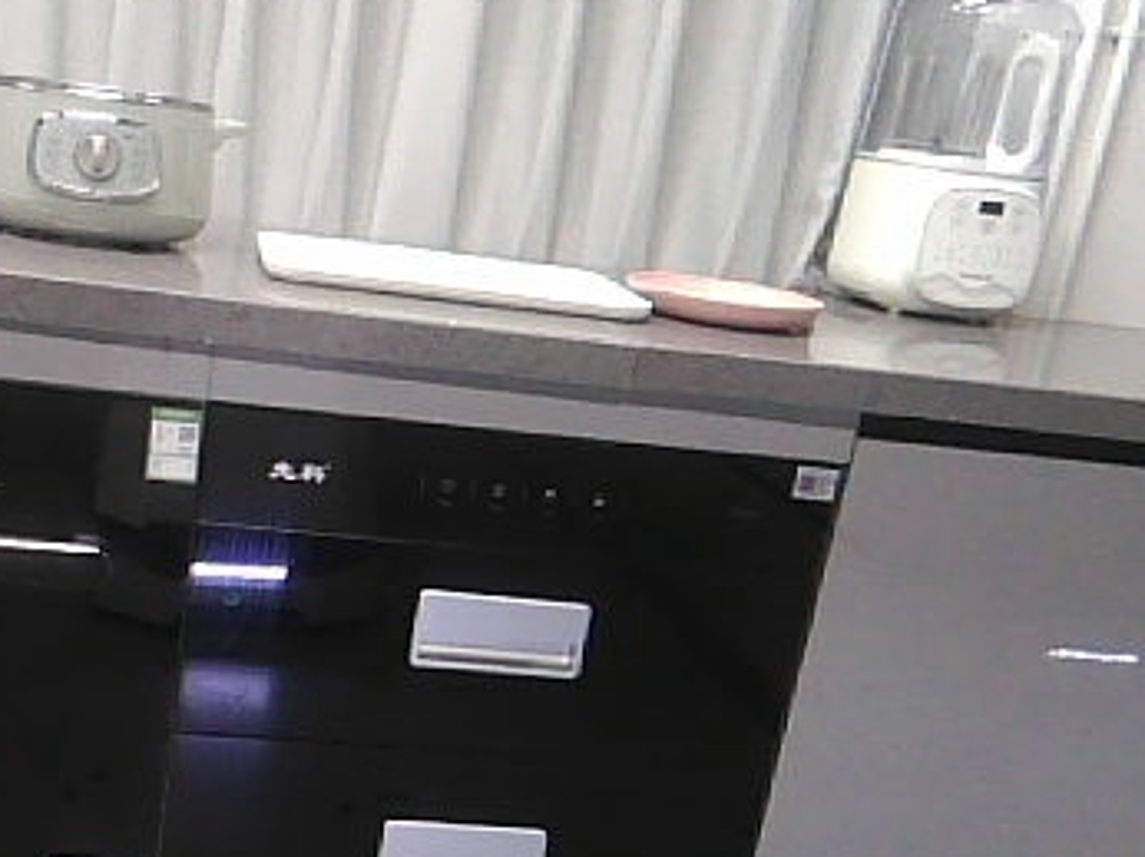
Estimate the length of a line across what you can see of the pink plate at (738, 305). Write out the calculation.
Physical span: about 17.8 cm
Opposite edges: (632, 290), (815, 317)
Span in pixels = sqrt((815 - 632)^2 + (317 - 290)^2) = 185 px
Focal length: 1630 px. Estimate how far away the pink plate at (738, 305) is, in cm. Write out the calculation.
Depth = focal length * physical span / span in pixels = 1630 * 17.8 / 185 = 156.8 cm
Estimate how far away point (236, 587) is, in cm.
145.9
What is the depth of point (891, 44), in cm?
194.1
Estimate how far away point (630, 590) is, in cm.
150.5
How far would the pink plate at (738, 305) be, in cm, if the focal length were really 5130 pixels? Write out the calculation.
Depth = focal length * physical span / span in pixels = 5130 * 17.8 / 185 = 493.6 cm
